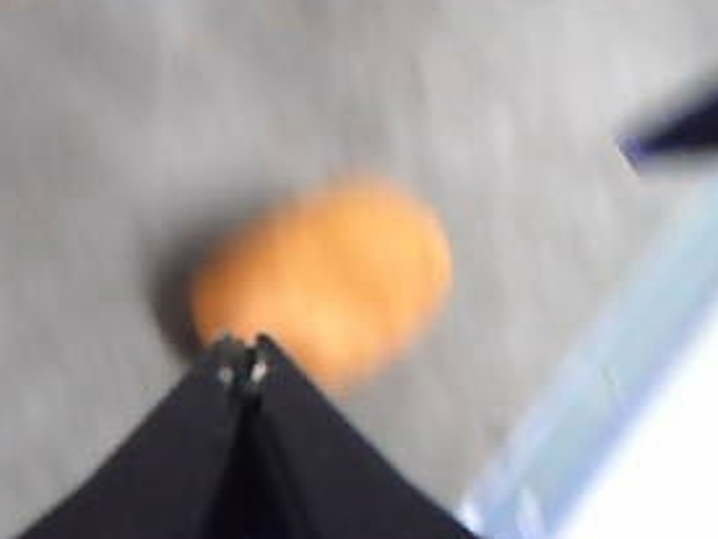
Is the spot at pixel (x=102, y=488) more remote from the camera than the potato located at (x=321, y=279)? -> No.
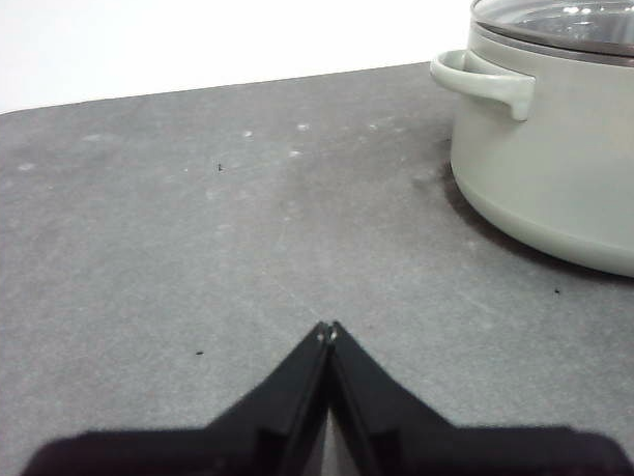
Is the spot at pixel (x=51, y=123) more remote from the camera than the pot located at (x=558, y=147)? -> Yes.
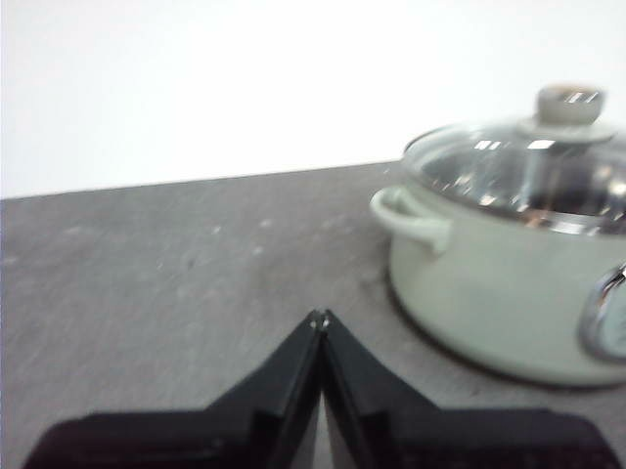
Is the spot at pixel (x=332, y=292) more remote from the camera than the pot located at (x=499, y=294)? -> Yes.
